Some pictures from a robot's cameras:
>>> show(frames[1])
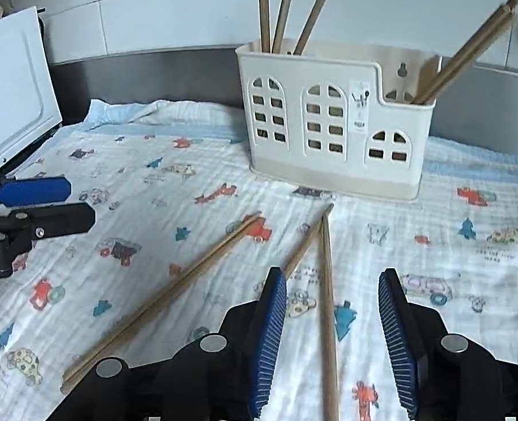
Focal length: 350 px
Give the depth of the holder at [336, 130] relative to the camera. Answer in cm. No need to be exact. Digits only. 32
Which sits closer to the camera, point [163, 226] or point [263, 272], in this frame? point [263, 272]
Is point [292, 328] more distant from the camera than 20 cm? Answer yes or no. Yes.
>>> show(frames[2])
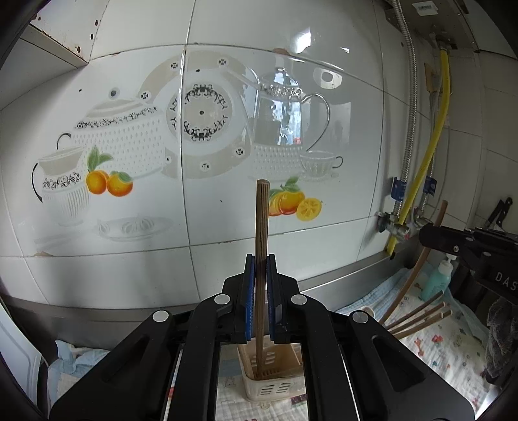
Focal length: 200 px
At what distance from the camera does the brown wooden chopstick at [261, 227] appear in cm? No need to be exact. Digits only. 11
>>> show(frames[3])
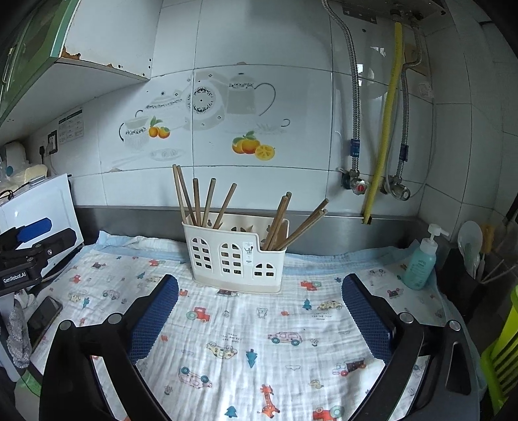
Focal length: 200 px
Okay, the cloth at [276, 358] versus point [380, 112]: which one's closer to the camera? cloth at [276, 358]
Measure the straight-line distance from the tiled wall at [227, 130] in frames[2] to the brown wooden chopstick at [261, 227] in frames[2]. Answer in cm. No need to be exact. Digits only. 15
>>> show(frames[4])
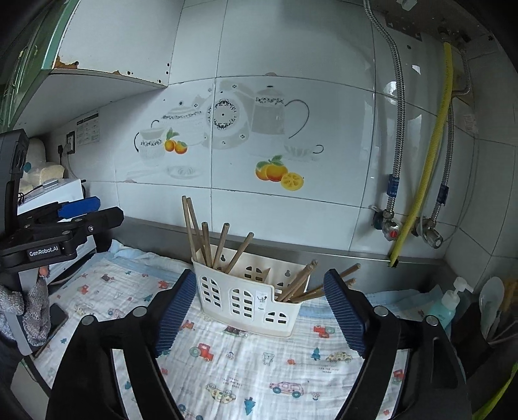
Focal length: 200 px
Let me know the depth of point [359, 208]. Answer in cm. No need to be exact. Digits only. 39
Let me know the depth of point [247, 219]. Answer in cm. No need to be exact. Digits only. 45
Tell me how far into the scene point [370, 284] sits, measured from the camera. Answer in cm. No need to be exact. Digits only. 43
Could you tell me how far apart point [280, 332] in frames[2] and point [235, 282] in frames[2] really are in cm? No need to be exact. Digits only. 4
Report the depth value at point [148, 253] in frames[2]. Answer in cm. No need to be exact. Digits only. 23
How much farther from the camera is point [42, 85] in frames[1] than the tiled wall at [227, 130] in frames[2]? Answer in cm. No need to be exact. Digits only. 34
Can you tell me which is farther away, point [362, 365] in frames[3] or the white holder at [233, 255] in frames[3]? white holder at [233, 255] in frames[3]
